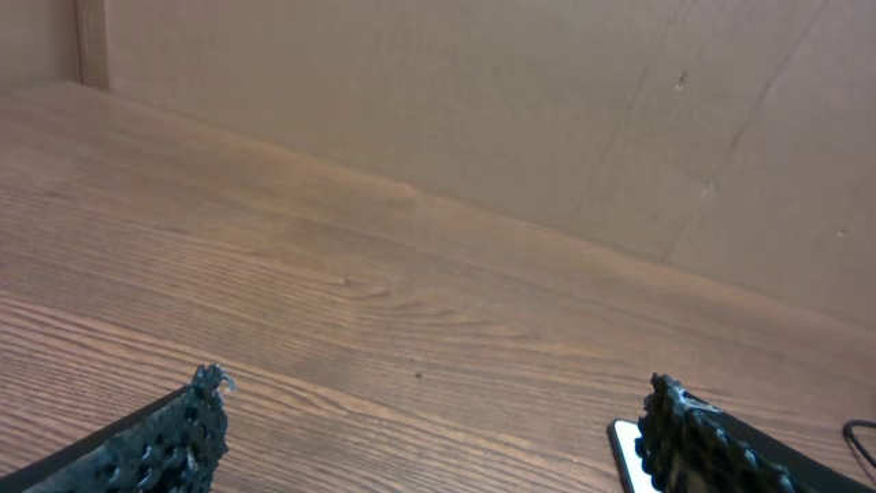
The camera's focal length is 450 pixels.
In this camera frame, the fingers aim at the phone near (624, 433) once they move down.
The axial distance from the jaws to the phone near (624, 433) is 16 cm.
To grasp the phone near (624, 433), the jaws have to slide right.
